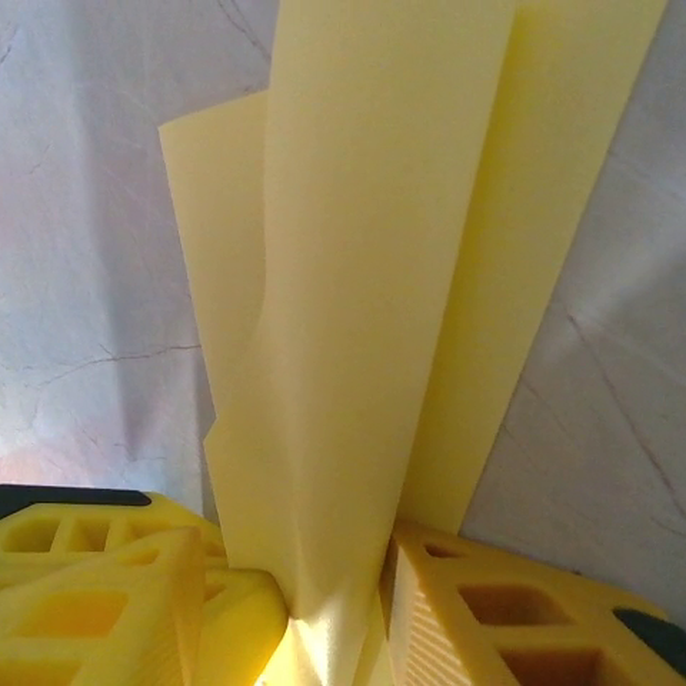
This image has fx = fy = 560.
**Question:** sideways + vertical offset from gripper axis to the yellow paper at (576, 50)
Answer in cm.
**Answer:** right: 2.7 centimetres, up: 7.4 centimetres

